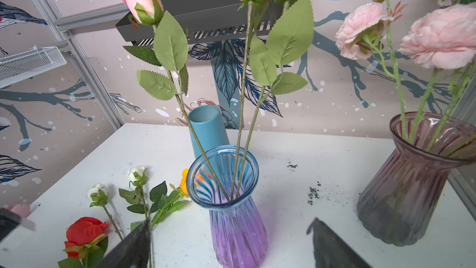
If the blue vase near (210, 131) rolls and bumps the brown vase near (398, 199), does the brown vase near (398, 199) get pushed right or left as the camera sees it? -> right
If the picture were mirrored vertically, on which side of the brown vase near (398, 199) would the purple vase near (239, 235) show up, right or left? -> left
